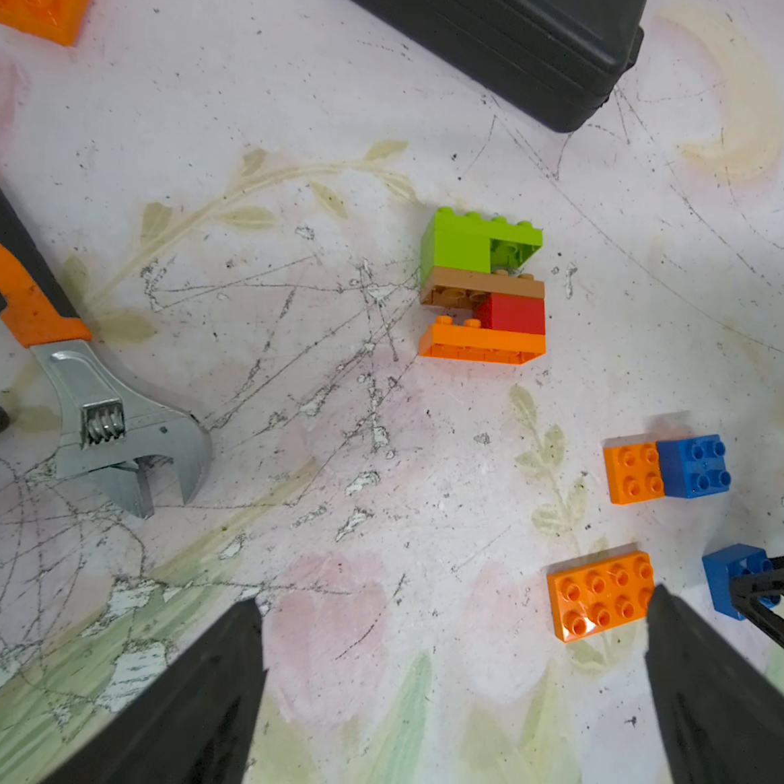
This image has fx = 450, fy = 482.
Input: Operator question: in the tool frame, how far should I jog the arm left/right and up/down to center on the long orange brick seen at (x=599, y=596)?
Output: 8.0 centimetres right / 13.1 centimetres down
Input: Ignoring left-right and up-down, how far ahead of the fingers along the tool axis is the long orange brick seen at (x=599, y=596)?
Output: roughly 10.9 centimetres
